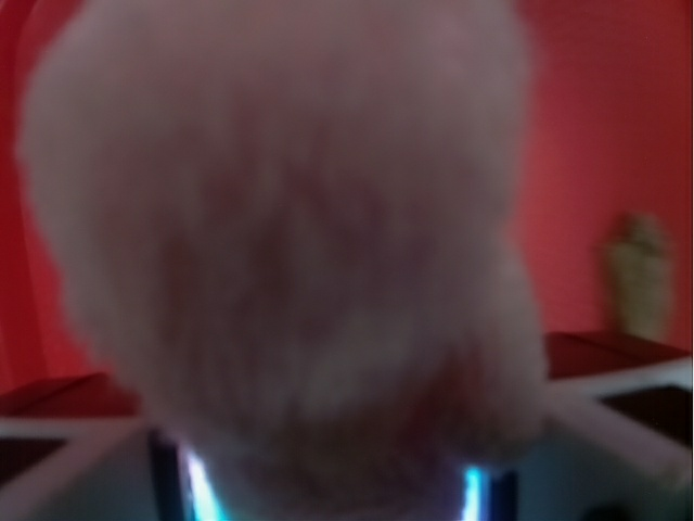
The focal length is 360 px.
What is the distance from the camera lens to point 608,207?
161 mm

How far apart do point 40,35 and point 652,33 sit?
0.303 meters

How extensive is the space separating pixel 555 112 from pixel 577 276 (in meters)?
0.077

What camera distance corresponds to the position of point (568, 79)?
15.8 centimetres

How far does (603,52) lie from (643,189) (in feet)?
0.226

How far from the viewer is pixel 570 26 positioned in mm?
155

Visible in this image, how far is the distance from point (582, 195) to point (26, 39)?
0.278 metres

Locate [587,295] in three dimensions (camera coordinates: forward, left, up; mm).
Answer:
(163, -122, -14)

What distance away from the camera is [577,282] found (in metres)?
0.163

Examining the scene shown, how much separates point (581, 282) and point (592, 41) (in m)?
0.116

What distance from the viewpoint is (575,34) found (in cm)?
15.5

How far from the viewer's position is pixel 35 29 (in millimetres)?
152

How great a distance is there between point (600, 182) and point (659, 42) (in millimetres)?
85

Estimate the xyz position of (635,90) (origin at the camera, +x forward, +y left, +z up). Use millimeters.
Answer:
(159, -151, 86)

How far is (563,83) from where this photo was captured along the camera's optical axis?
158 mm

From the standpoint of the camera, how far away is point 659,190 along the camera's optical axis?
16.1cm

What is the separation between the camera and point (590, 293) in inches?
6.40

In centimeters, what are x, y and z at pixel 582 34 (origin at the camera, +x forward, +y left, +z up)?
(15.5, -12.1, 11.1)
